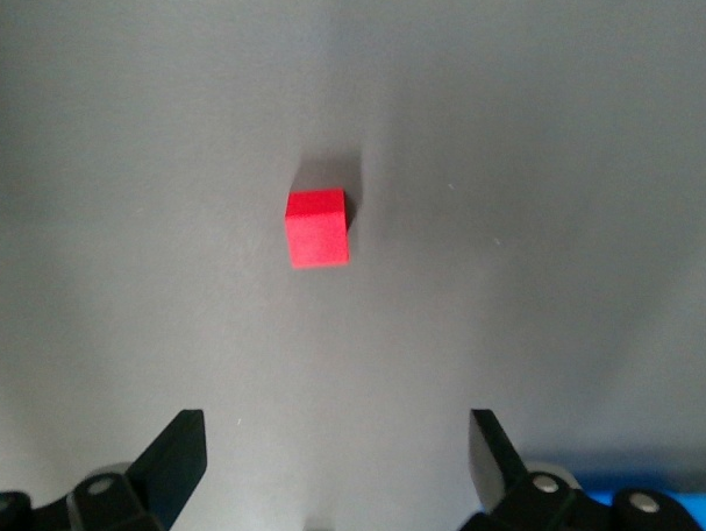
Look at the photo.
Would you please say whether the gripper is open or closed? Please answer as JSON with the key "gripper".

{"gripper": "open"}

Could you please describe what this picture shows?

A small red cube sits on a plain grey surface, with two black gripper fingers at the bottom edge and a bit of something blue in the lower right corner.

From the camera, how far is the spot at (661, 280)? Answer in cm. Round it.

34 centimeters

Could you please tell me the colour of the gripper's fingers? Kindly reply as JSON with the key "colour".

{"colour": "black"}

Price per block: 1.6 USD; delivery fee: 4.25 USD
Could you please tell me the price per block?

The price per block is 1.6 USD.

